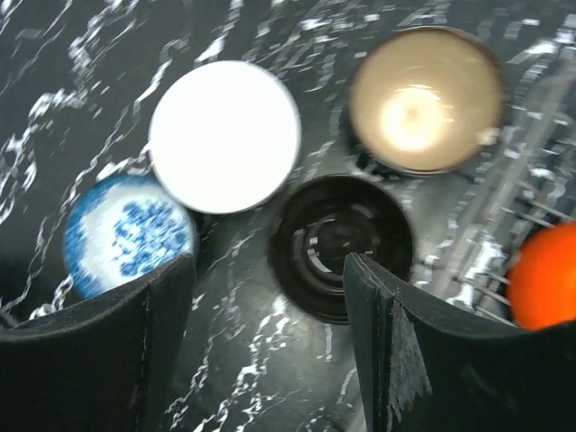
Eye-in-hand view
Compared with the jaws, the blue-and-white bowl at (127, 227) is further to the left in the image.
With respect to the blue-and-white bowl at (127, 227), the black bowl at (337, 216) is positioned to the right in the frame.
